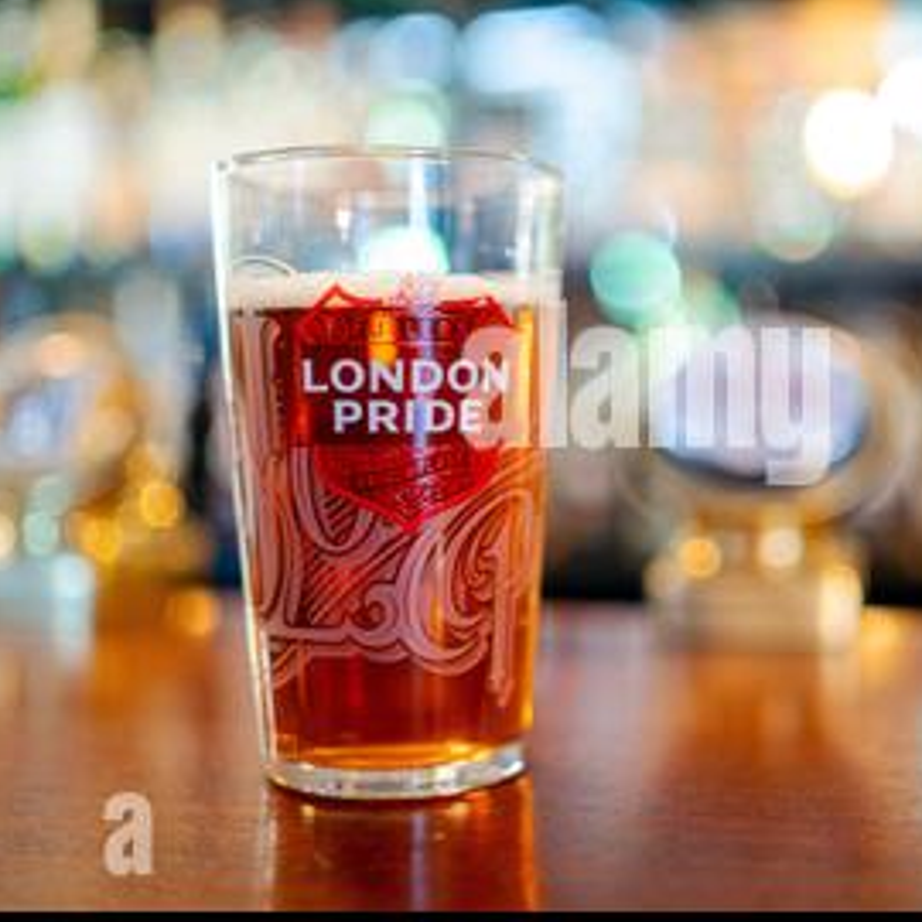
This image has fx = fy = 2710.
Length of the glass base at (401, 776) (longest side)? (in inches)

2.5 inches

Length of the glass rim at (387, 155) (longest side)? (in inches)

3.4 inches

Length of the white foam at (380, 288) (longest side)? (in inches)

3.2 inches

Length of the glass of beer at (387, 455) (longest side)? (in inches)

6.2 inches

